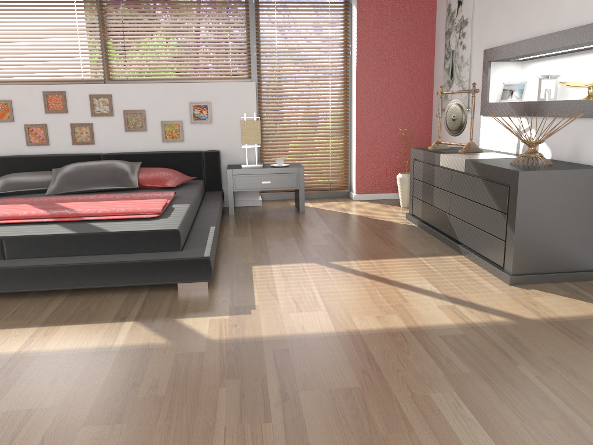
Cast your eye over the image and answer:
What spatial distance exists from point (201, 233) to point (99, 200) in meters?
0.92

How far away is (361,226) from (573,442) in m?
2.77

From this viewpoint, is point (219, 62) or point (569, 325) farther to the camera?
point (219, 62)

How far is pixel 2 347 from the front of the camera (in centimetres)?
211

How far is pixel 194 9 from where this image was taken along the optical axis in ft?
16.3

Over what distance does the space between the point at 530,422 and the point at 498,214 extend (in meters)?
1.52

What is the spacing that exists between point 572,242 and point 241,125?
2933 mm

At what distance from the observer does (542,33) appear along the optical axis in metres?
3.32

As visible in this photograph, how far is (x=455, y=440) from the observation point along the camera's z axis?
4.84ft

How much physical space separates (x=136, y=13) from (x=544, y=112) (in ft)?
12.3

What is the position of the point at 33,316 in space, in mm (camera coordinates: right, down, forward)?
(-1245, 446, 2435)

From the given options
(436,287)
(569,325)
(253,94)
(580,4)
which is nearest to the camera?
(569,325)

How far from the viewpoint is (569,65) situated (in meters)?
3.45

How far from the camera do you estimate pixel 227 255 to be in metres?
3.40

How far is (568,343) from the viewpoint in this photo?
206cm

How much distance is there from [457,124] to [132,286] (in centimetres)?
260

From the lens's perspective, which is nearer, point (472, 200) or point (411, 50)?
point (472, 200)

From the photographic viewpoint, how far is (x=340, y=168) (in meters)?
5.45

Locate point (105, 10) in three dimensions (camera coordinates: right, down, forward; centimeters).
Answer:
(-182, -201, 487)

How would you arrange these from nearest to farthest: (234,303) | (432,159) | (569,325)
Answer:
(569,325) → (234,303) → (432,159)

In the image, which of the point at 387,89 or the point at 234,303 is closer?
the point at 234,303

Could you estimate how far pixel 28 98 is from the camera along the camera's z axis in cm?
471

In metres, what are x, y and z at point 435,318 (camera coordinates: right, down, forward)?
(0.63, 0.44, 2.32)
